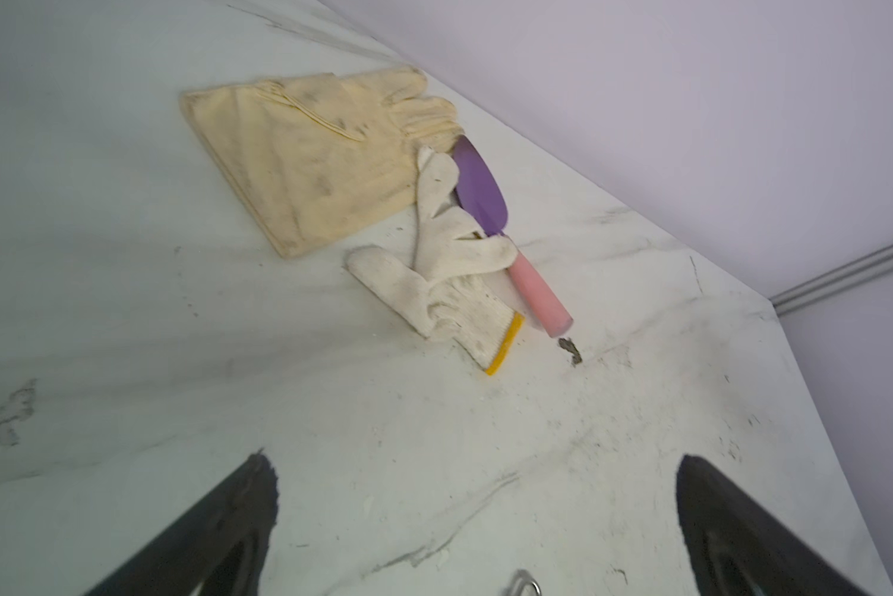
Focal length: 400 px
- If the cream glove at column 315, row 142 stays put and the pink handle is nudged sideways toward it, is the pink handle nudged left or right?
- left
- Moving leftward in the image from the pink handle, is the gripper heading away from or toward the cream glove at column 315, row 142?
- toward
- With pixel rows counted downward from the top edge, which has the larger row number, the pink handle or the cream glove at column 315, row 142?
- the pink handle
